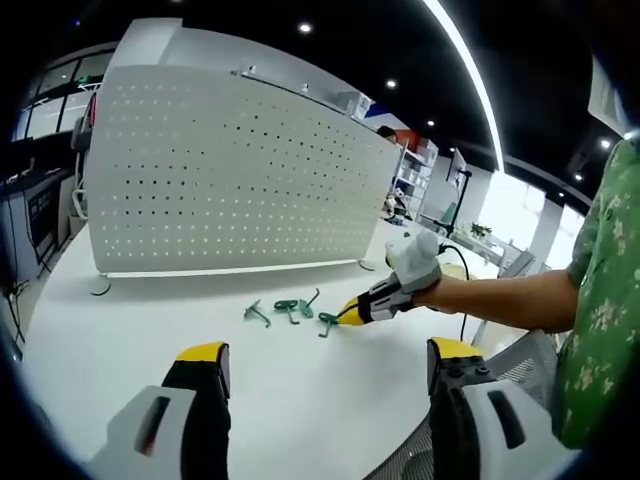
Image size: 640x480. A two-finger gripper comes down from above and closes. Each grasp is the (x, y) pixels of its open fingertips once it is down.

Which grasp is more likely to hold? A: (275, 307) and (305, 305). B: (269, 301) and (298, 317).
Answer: B

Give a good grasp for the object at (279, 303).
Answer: [[269, 308], [301, 307]]

